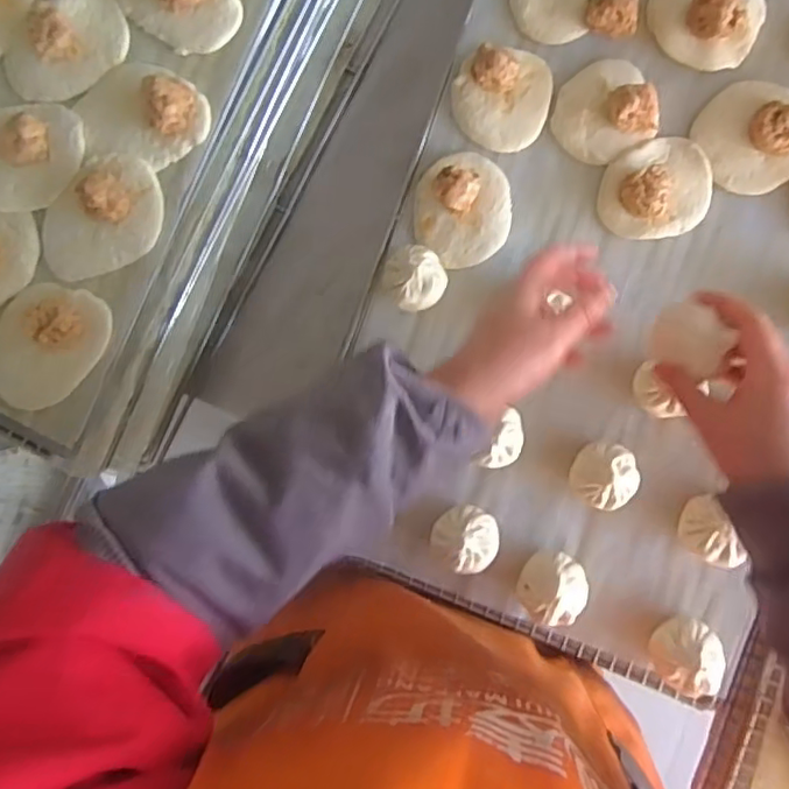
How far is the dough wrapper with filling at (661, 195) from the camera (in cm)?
54.9
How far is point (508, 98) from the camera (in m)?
0.538
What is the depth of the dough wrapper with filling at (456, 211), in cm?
55.6
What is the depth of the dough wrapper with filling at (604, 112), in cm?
54.6
